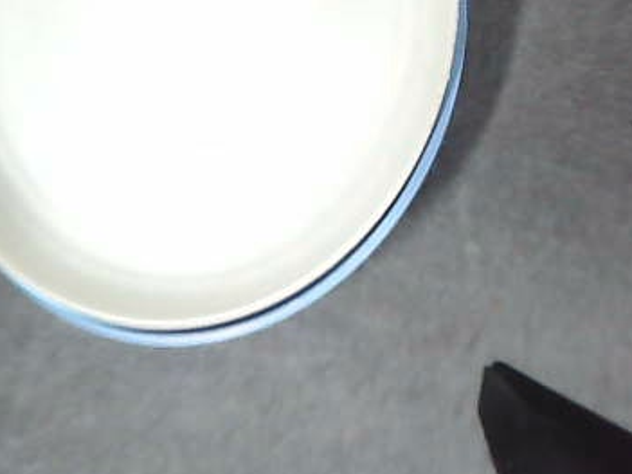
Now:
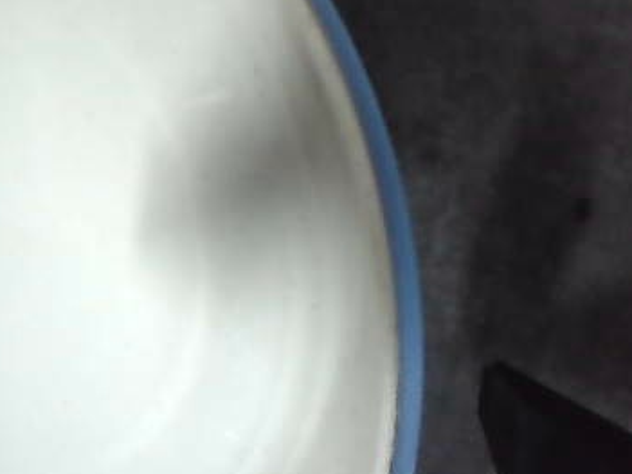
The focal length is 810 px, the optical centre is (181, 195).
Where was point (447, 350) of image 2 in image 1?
[465, 50]
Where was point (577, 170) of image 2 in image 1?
out of view
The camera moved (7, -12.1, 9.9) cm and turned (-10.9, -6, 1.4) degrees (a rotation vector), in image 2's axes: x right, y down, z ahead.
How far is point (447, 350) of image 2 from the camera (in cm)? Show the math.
Same point in image 1: (465, 50)
Lens distortion: small
With the camera's turn undone = (465, 50) rotated by (10.9, 6, -1.4) degrees = (578, -137)
Disparity in y = -137 − 350 = -487 px
Pixels from centre = -137 − 195 = -332 px
Depth = (focal length × move down − pixels from centre × move ahead) / disparity = (810 × (-12.1) − (-332) × 9.9) / (-487) = (-9801 − (-3286.8)) / (-487) = -6514.2 / (-487) = 13.4 cm
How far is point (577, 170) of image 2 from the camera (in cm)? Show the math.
Same point in image 1: out of view, so can't triangulate
Depth by eye ≈ 12.0 cm
